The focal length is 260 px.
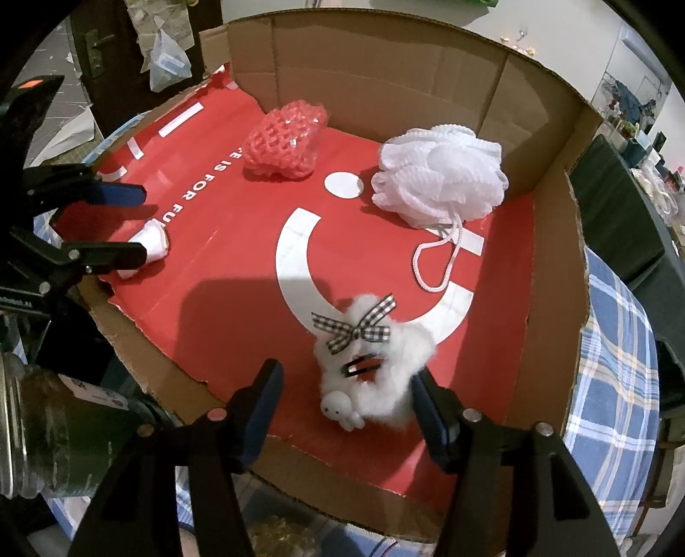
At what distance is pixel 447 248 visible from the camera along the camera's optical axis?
17.7 cm

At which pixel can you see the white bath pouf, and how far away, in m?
(441, 180), 0.135 m

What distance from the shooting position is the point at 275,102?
0.229 metres

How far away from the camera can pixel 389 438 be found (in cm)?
12.1

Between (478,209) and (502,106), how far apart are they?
0.314 feet

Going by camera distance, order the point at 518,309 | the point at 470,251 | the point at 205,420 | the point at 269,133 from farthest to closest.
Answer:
the point at 470,251 → the point at 269,133 → the point at 518,309 → the point at 205,420

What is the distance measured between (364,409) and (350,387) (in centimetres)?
1.1

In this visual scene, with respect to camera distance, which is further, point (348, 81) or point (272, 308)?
point (348, 81)

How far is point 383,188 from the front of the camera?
16.4cm

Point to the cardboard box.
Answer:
(385, 64)

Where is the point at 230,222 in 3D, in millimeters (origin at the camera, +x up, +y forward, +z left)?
(55, 175, 83)

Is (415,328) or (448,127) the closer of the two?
(415,328)

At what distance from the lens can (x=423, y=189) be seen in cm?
14.5

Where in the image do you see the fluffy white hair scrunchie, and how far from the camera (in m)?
[372,364], 0.112 m

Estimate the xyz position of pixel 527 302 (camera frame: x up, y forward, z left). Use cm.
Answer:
(-0.3, 13.0, -11.0)

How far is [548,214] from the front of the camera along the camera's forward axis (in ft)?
0.446

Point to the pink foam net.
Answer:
(284, 145)

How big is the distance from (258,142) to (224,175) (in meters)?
0.064

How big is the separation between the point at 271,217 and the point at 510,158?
0.202 metres

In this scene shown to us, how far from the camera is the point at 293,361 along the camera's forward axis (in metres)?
0.137

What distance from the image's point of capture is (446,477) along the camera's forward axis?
0.106m
